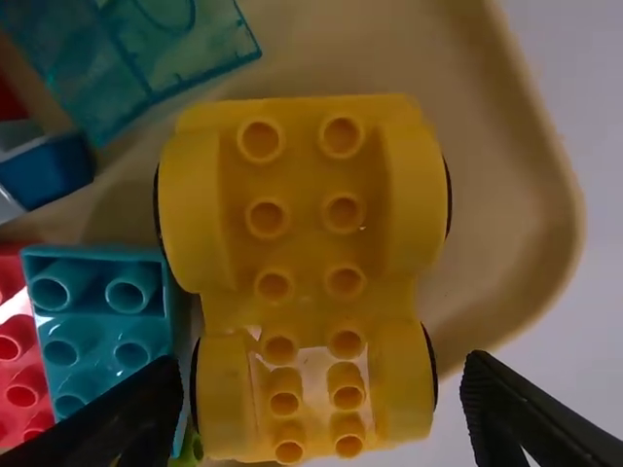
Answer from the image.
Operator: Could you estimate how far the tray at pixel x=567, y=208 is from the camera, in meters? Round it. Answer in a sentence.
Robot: The distance between the lens and the tray at pixel x=567, y=208 is 0.10 m.
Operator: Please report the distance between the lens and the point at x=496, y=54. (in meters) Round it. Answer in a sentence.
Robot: In this image, the depth of the point at x=496, y=54 is roughly 0.09 m.
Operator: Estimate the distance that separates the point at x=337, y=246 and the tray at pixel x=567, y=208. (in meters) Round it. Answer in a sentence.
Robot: The Euclidean distance from the point at x=337, y=246 to the tray at pixel x=567, y=208 measures 0.07 m.
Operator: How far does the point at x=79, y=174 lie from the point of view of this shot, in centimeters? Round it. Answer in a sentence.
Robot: Measured from the camera, the point at x=79, y=174 is 9 cm away.
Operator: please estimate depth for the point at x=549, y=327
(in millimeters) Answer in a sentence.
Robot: In camera coordinates, the point at x=549, y=327 has a depth of 128 mm.
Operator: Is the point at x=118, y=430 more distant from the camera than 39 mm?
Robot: yes
